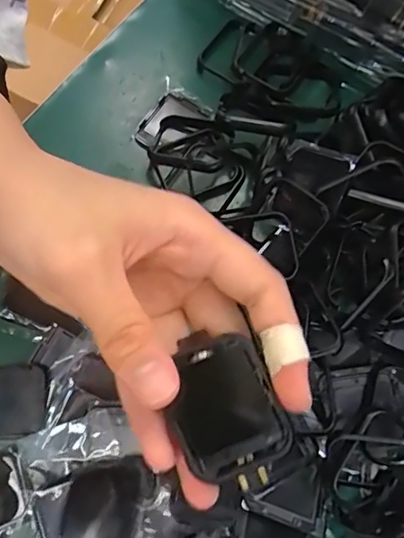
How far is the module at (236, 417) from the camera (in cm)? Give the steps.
Edges: (188, 336), (252, 471)
Actual span ~ 5.0 cm
Apparent span = sqrt((252 - 188)**2 + (471 - 336)**2) = 149 px
Focal length ~ 480 px
Depth = focal length * actual span / apparent span = 480 * 5.0 / 149 = 16.1 cm
